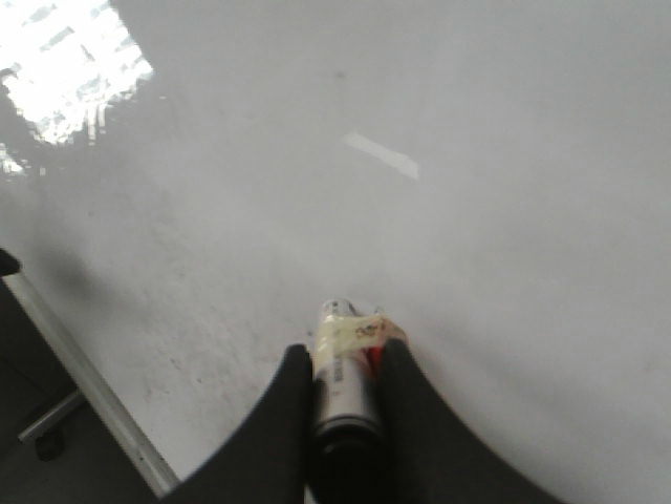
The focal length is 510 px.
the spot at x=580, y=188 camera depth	171 millimetres
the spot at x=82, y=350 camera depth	373 millimetres
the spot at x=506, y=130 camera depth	185 millimetres
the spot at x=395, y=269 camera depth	215 millimetres
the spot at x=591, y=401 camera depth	172 millimetres
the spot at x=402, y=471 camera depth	69 millimetres
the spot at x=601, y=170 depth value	167 millimetres
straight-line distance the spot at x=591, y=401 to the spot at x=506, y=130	97 millimetres
